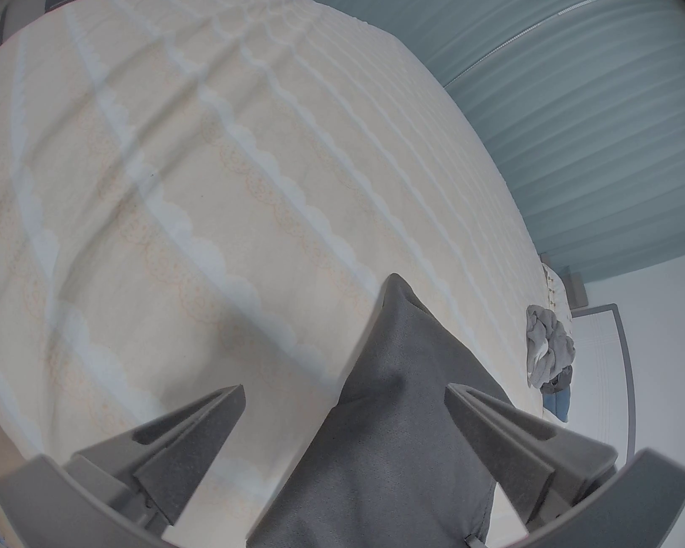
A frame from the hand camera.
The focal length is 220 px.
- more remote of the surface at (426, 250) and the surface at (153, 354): the surface at (426, 250)
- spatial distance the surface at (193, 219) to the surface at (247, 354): 82 millimetres
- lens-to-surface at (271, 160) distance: 148 millimetres
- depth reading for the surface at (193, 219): 107 millimetres
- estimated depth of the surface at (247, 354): 107 millimetres
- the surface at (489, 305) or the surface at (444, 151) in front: the surface at (489, 305)
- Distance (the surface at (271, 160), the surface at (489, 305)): 365 millimetres
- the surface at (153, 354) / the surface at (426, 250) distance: 246 millimetres
